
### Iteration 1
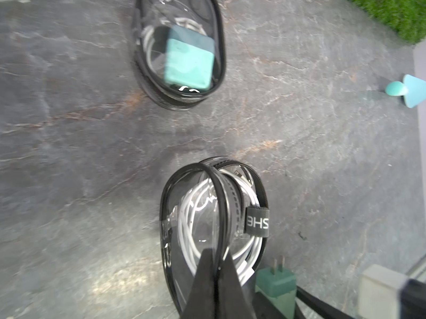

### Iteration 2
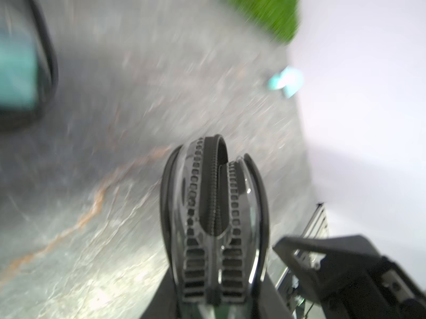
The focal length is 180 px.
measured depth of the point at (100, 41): 7.1 inches
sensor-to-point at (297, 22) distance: 20.9 inches
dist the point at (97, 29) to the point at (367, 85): 24.7 inches
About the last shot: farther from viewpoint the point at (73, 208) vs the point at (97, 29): The point at (97, 29)
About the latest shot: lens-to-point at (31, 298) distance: 5.2 inches
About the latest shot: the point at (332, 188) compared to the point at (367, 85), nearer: The point at (367, 85)
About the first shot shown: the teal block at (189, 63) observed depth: 6.0 inches
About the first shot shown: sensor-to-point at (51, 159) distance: 5.3 inches
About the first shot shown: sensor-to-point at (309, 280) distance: 10.5 inches
